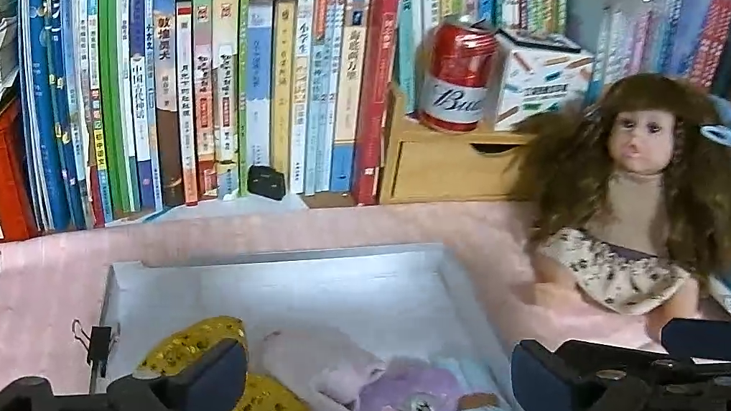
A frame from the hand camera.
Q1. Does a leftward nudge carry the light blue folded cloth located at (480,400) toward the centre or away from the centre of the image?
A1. toward the centre

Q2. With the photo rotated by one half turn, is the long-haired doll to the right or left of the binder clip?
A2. left

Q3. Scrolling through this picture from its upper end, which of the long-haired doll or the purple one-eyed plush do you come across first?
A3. the long-haired doll

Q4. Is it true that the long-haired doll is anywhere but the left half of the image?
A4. yes

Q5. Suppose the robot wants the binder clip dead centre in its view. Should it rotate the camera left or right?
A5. left

